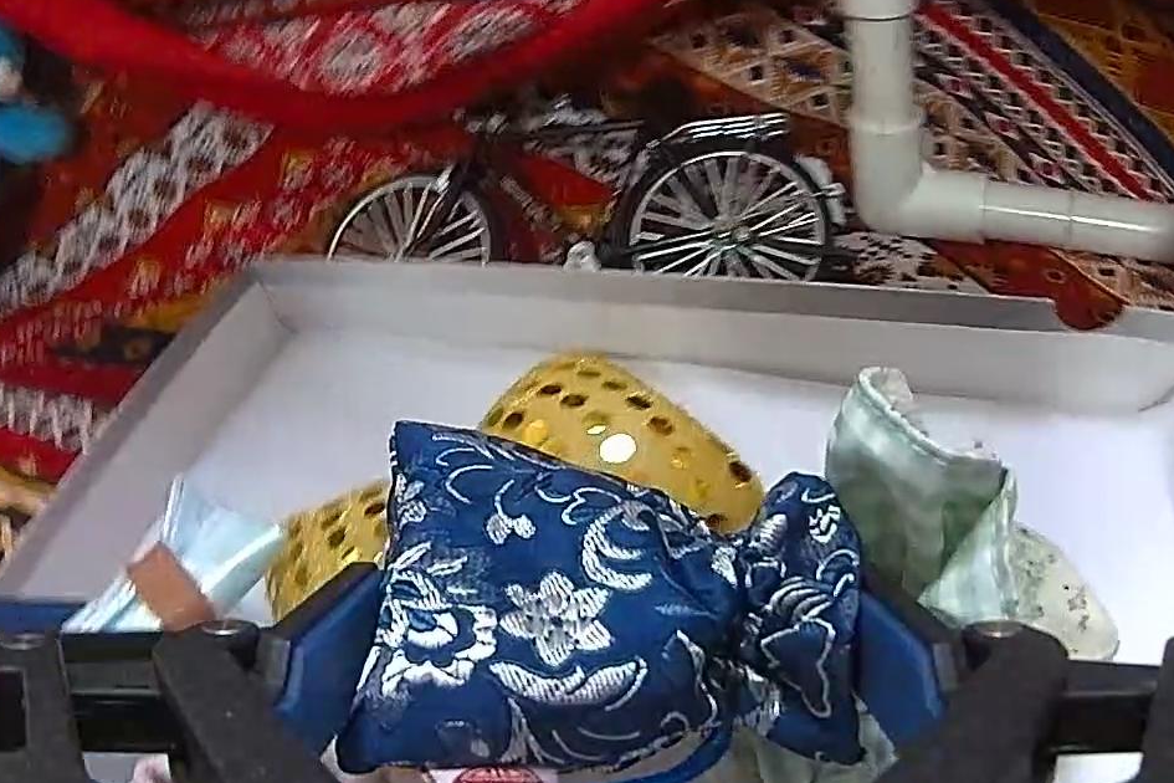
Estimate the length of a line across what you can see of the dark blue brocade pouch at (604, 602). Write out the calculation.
Physical span ≈ 6.3 cm
Opposite edges: (379, 596), (859, 609)
Apparent span = √((859 − 379)² + (609 − 596)²) = 480 px
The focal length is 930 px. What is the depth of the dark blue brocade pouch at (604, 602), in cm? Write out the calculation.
Depth = focal length × physical span ÷ apparent span = 930 × 6.3 ÷ 480 = 12.2 cm
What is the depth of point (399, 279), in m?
0.282
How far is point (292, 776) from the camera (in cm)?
6.5
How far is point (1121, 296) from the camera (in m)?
0.267
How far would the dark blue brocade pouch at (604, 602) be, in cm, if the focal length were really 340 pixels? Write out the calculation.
Depth = focal length × physical span ÷ apparent span = 340 × 6.3 ÷ 480 = 4.5 cm
